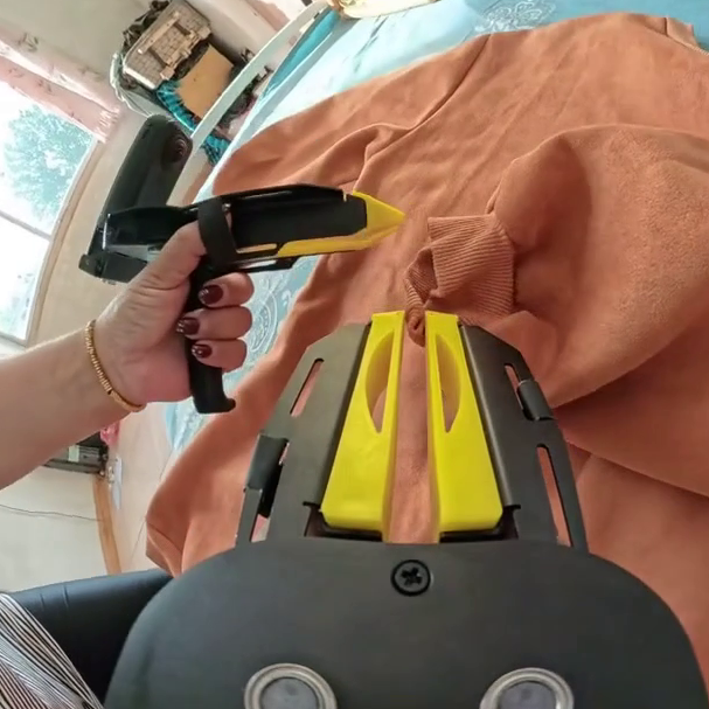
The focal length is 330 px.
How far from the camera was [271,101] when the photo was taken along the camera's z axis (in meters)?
0.731

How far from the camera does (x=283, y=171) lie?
52.6cm

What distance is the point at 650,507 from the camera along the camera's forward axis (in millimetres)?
144

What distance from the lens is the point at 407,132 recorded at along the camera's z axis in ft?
1.162

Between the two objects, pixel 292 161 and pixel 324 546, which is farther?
pixel 292 161

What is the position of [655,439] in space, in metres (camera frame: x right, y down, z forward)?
(0.183, 0.059, 0.145)

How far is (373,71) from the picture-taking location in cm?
46.8

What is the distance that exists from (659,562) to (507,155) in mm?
375

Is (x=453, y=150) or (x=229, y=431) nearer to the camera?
(x=453, y=150)

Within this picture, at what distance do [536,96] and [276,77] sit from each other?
2.831 ft

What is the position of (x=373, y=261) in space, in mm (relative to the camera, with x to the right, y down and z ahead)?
(19, -102, 349)

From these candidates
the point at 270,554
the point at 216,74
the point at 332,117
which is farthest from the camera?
the point at 216,74

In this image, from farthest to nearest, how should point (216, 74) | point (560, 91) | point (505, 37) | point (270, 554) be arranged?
1. point (216, 74)
2. point (505, 37)
3. point (560, 91)
4. point (270, 554)

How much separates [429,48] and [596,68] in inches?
12.21

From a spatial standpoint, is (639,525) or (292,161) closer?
(639,525)

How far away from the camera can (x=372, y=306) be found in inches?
13.12

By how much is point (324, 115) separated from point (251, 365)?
46.0cm

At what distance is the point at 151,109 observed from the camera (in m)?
1.831

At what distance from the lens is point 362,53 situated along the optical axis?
0.520 metres

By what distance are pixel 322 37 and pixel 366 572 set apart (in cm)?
114.0

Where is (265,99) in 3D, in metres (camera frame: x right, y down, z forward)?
(-0.287, -0.711, 0.758)

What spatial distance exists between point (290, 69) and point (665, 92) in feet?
3.148

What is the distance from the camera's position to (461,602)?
4.3cm
